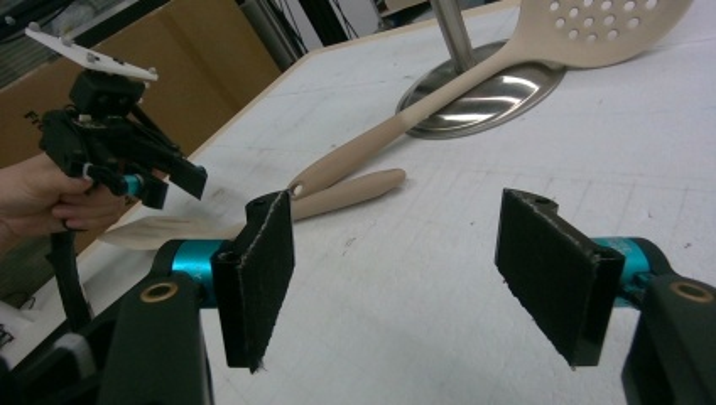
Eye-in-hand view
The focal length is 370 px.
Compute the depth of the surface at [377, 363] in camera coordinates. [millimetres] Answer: ~179 millimetres
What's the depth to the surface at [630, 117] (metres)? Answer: ~0.211 metres
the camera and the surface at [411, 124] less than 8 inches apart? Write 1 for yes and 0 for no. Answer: 0
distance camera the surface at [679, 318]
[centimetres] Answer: ~5.5 centimetres
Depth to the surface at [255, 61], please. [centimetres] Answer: ~204.0 centimetres
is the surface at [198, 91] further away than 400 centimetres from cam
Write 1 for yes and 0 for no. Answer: 0
